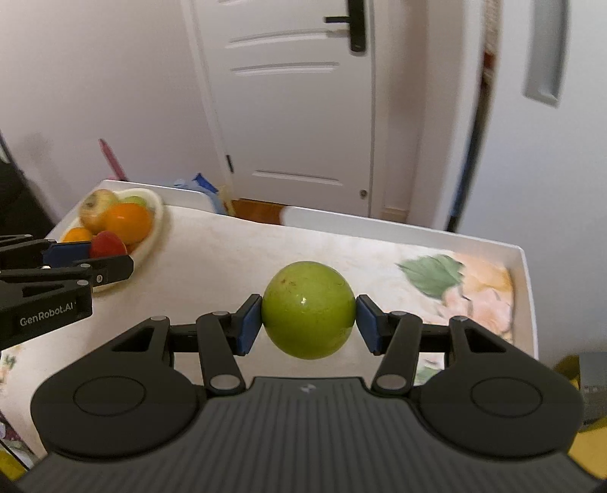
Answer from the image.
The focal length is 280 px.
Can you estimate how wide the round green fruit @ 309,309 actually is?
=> ~4.3 centimetres.
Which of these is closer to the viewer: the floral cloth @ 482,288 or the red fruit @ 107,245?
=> The red fruit.
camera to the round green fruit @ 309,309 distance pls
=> ~11.7 centimetres.
